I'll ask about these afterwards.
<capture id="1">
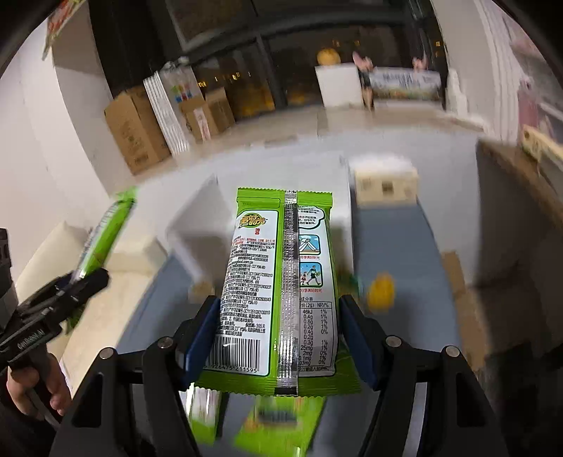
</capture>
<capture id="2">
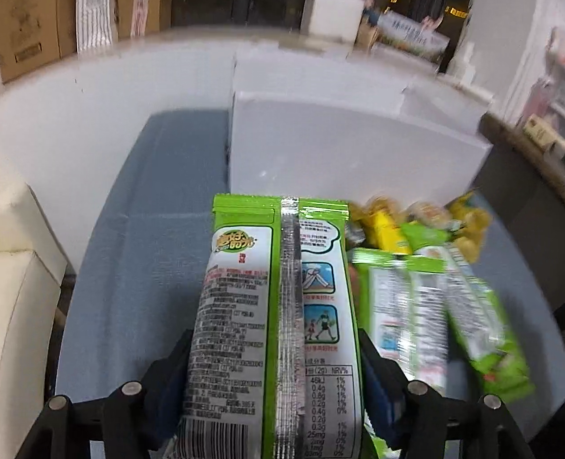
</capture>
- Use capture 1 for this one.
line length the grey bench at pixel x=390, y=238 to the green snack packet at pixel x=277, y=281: 12.1 in
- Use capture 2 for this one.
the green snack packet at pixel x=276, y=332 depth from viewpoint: 3.6 in
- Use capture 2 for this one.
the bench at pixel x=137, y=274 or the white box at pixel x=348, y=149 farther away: the white box
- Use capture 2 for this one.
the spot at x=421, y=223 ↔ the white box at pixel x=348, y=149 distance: 4.5 in
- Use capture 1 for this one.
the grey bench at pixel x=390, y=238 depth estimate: 13.6 in
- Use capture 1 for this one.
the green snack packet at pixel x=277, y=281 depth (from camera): 4.4 in
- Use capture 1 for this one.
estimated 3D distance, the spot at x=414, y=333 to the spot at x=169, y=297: 16.5 in
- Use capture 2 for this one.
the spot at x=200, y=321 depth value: 3.7 in
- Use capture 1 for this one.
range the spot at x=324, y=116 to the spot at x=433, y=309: 25.5 in
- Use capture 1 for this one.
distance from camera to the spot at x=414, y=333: 8.6 in
